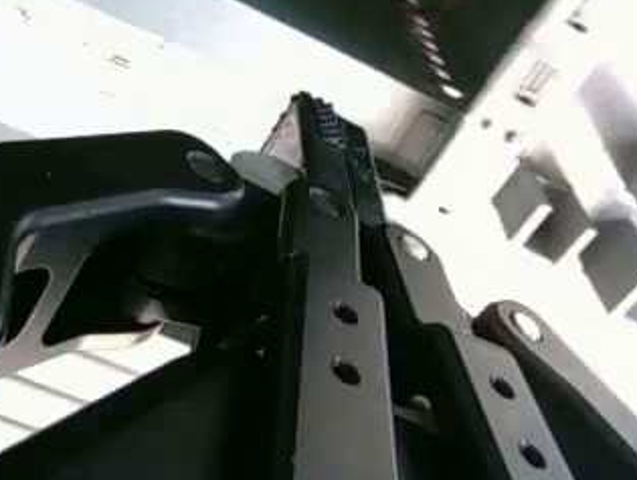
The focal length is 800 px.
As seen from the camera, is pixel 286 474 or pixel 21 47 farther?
pixel 21 47

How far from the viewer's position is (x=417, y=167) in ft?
0.751

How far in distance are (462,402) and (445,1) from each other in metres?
0.213

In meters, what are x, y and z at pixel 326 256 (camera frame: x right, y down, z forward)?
(0.001, 0.002, 0.106)

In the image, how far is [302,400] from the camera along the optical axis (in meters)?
0.079

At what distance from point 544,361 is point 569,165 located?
1.012 feet

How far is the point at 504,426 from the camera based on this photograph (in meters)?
0.090

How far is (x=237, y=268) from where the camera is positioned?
11.6 centimetres

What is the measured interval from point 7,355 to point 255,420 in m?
0.032

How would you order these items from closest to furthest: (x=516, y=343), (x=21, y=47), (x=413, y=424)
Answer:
(x=413, y=424) → (x=516, y=343) → (x=21, y=47)

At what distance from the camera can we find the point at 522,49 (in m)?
0.198

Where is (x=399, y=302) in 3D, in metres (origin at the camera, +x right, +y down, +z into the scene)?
(0.011, 0.009, 0.114)

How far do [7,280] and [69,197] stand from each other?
1.8 centimetres

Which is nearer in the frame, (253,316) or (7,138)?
(253,316)

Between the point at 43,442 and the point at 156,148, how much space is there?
0.052 metres

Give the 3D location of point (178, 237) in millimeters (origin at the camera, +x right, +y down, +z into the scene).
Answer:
(-19, 0, 110)

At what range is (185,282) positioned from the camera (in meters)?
0.114

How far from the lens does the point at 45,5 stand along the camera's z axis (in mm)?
202

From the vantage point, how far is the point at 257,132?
0.224 metres

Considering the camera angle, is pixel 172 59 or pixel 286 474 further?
pixel 172 59

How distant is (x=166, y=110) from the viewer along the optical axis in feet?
0.721

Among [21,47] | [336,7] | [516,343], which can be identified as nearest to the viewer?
[516,343]

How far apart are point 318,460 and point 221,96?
159mm
